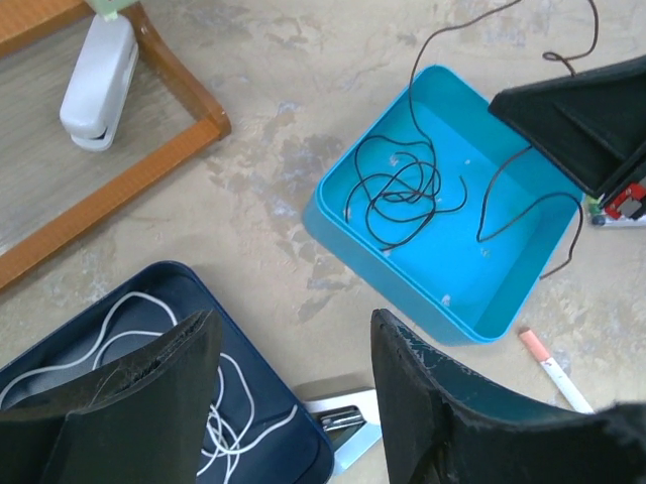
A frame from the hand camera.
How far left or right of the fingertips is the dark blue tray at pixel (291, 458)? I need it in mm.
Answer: Left by 12 mm
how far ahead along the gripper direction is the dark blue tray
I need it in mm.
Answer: 19 mm
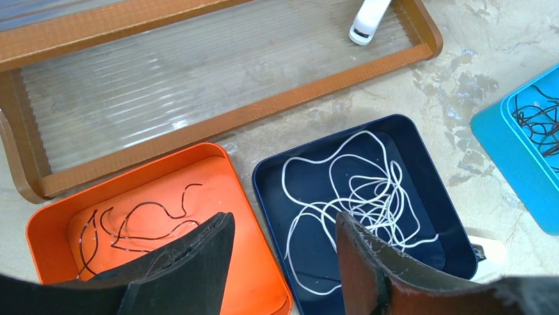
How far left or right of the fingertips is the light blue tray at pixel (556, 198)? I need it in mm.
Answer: Right by 299 mm
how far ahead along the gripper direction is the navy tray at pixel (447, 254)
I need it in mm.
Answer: 75 mm
